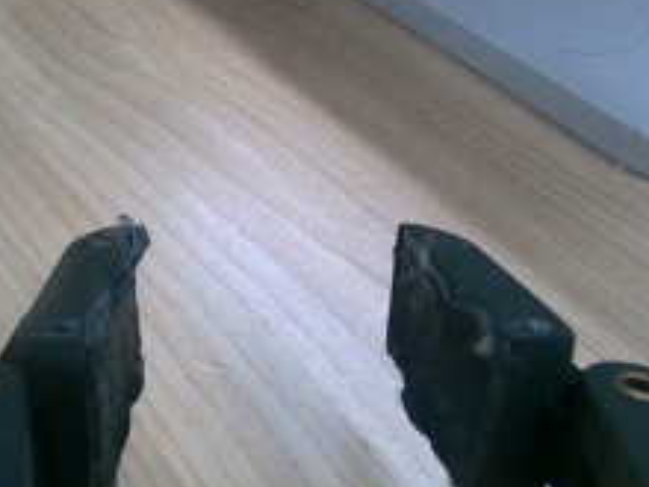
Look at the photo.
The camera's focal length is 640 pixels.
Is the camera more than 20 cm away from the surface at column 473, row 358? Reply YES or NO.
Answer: NO
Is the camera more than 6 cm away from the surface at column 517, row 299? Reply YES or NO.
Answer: YES
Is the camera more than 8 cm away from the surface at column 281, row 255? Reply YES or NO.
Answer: YES
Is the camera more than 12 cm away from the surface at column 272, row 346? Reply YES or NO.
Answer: YES
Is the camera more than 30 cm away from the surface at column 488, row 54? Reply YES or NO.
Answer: NO
